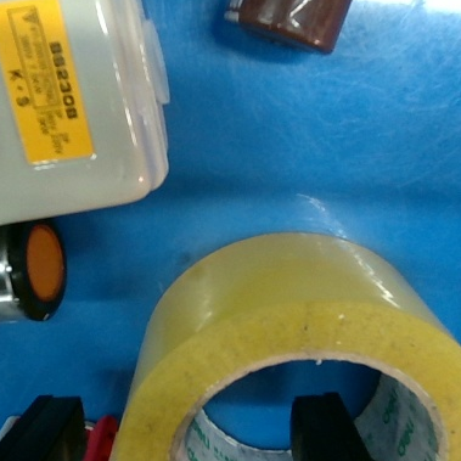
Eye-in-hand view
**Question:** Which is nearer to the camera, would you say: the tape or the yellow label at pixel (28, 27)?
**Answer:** The yellow label.

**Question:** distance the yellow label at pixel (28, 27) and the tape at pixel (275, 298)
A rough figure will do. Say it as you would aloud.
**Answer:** Eight centimetres.

